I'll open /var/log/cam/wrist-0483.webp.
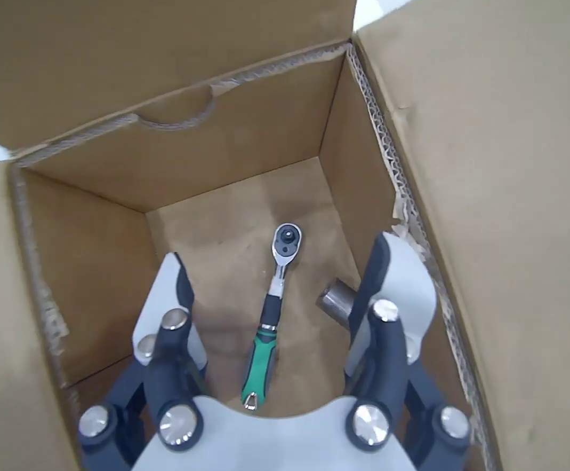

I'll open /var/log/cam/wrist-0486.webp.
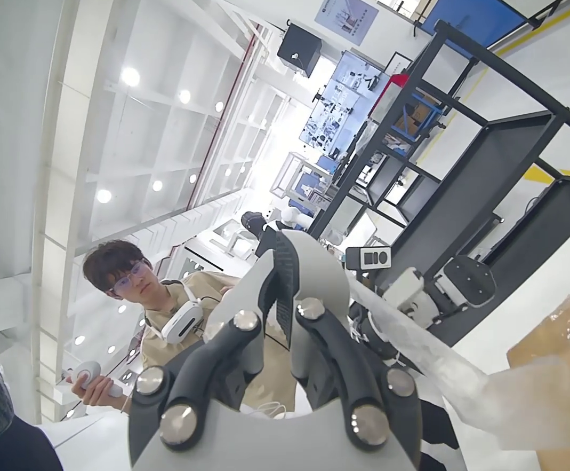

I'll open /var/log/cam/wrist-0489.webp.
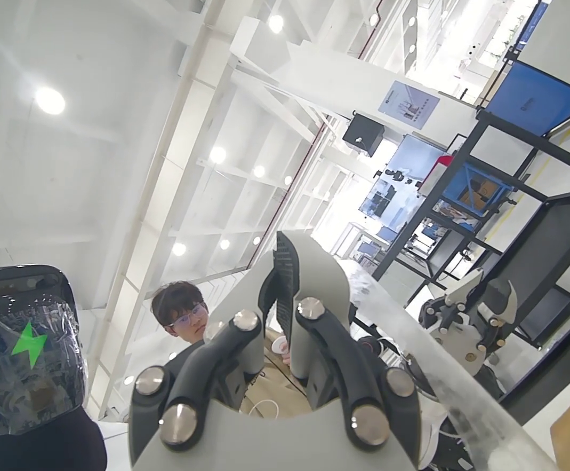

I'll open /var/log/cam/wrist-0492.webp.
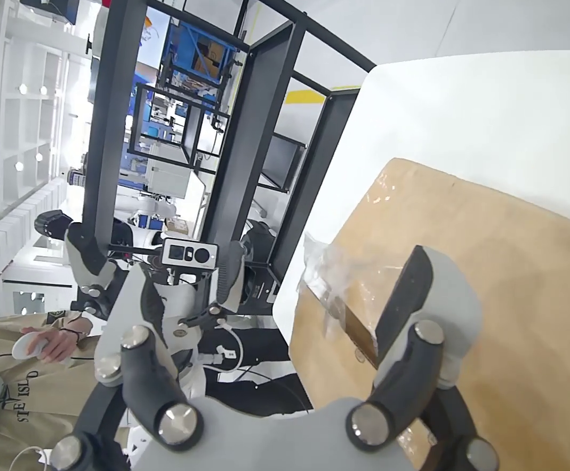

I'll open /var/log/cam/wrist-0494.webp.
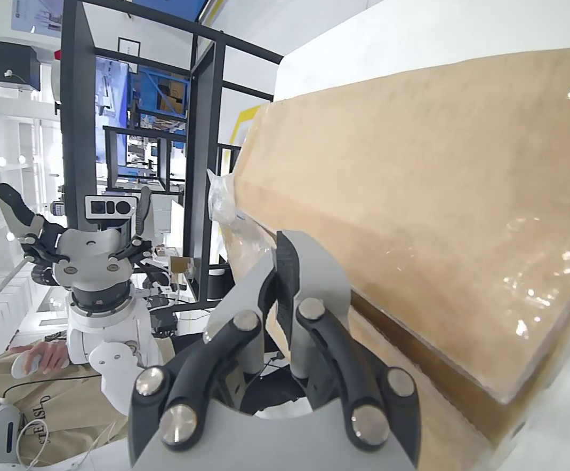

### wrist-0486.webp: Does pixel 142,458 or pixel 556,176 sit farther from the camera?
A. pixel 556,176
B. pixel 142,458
A. pixel 556,176

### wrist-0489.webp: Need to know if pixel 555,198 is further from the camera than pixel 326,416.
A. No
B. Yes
B. Yes

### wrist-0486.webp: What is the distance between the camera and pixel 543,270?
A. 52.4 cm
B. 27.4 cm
A. 52.4 cm

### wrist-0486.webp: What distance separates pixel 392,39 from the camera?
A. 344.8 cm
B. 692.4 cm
A. 344.8 cm

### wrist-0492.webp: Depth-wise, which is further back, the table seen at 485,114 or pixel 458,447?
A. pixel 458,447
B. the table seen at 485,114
B. the table seen at 485,114

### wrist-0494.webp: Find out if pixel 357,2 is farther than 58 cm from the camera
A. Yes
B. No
A. Yes

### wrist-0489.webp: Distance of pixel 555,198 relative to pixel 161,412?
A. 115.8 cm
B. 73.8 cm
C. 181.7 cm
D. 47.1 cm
A. 115.8 cm

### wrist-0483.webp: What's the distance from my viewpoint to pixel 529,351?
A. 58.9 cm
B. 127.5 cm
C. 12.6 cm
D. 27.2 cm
C. 12.6 cm

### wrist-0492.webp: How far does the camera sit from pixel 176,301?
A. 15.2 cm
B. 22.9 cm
B. 22.9 cm

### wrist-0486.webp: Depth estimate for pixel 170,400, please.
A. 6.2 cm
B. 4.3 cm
A. 6.2 cm

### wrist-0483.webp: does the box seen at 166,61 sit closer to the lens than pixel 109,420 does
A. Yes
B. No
B. No

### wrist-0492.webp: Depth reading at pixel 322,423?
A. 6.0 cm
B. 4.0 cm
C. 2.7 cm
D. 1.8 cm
A. 6.0 cm

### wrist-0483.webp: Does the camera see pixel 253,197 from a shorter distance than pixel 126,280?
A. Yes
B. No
B. No

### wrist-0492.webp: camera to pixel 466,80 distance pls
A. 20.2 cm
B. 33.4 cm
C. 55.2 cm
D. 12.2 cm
B. 33.4 cm

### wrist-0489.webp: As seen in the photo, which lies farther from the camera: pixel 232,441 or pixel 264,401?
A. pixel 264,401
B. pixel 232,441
A. pixel 264,401

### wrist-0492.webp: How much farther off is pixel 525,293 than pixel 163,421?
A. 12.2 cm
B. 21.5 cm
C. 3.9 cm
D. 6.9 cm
D. 6.9 cm

